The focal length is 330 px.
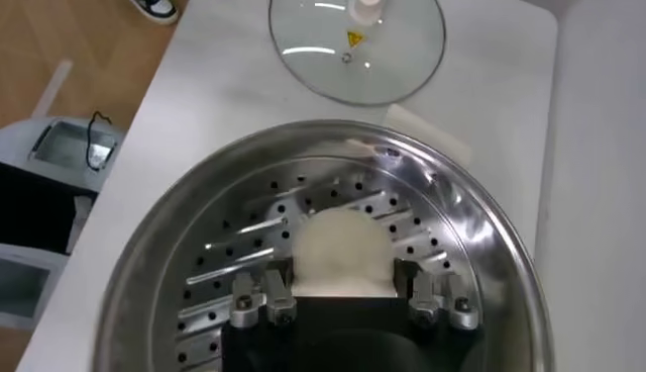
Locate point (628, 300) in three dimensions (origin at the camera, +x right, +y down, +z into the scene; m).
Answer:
(0.313, 0.117, 0.340)

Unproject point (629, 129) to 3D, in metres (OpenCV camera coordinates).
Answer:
(0.362, -0.069, 0.393)

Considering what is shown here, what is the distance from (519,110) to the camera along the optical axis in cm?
51.9

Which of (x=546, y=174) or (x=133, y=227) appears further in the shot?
(x=546, y=174)

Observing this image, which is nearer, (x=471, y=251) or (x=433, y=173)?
(x=433, y=173)

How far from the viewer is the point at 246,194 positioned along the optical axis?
11.39 inches

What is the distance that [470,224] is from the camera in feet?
0.872

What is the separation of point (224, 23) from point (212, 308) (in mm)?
422

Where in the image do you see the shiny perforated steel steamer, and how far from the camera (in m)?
(486, 253), 0.264 m

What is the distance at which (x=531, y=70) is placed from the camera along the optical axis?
1.771 ft

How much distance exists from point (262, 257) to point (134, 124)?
0.992 ft

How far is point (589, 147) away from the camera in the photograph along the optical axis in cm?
44.1

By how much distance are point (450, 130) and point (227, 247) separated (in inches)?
14.61

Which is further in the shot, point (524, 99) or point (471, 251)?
point (524, 99)

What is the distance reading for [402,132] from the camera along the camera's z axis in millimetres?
259

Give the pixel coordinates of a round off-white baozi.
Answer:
(338,250)

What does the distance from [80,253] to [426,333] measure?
0.431 meters

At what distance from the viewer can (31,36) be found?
1.245m

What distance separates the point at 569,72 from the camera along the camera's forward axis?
1.703ft
